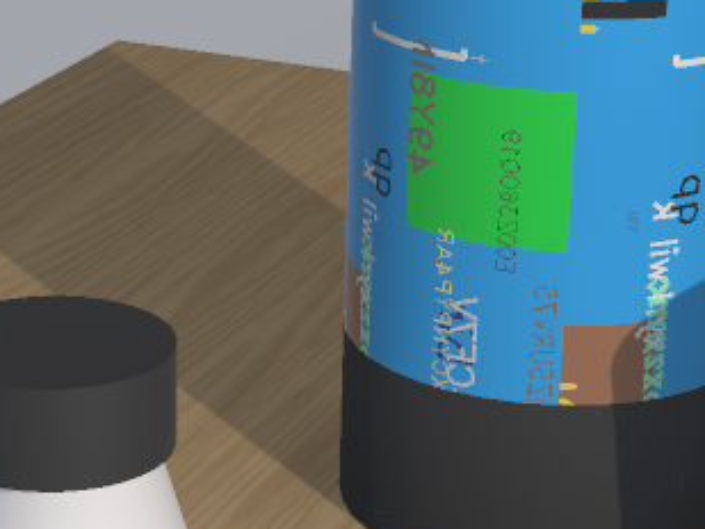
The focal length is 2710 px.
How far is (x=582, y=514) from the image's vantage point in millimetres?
569

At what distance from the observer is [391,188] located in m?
0.56

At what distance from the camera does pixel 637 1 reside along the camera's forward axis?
531mm

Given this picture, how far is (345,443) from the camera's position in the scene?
1.970ft

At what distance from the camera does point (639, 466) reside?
1.865 feet

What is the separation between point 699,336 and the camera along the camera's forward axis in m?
0.56

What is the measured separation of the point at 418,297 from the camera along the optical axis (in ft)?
1.85

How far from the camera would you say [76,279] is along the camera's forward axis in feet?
2.40

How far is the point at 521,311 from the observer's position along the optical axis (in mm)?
553
